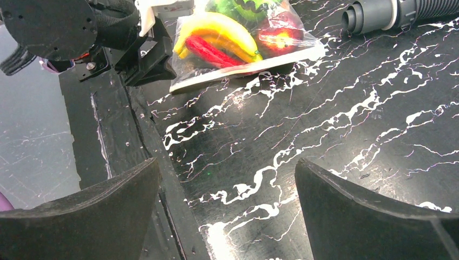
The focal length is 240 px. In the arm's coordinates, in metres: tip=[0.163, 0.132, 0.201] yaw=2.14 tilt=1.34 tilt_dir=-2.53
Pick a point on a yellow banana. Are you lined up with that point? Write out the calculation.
Yellow banana: pixel (208, 24)
Where the gripper would land, going straight down: (253, 208)
Offset right in the image: about -0.052 m
Offset up in the image: about 0.284 m
Image right, in the arm's axes = (cos(yaw), sin(yaw)) = (cos(2.14), sin(2.14)) = (-0.539, 0.842)
Image up, in the arm's axes = (-sin(yaw), cos(yaw)) = (-0.842, -0.539)
Move = offset right * image right + offset up * image up = -0.052 * (-0.539, 0.842) + 0.284 * (-0.842, -0.539) = (-0.211, -0.197) m
Target = tip + move = (0.163, 0.132) + (-0.211, -0.197) = (-0.048, -0.065) m
Distance to move = sqrt((-0.211)^2 + (-0.197)^2) = 0.289 m
Lined up (within 0.02 m)? 0.289 >= 0.02, so no
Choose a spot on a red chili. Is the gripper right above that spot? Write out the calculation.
Red chili: pixel (200, 47)
Where the gripper would land, going straight down: (253, 208)
Offset right in the image: about -0.073 m
Offset up in the image: about 0.261 m
Image right, in the arm's axes = (cos(yaw), sin(yaw)) = (cos(2.14), sin(2.14)) = (-0.539, 0.842)
Image up, in the arm's axes = (-sin(yaw), cos(yaw)) = (-0.842, -0.539)
Move = offset right * image right + offset up * image up = -0.073 * (-0.539, 0.842) + 0.261 * (-0.842, -0.539) = (-0.180, -0.202) m
Target = tip + move = (0.163, 0.132) + (-0.180, -0.202) = (-0.017, -0.070) m
Distance to move = sqrt((-0.180)^2 + (-0.202)^2) = 0.271 m
Lined up (within 0.02 m)? 0.271 >= 0.02, so no
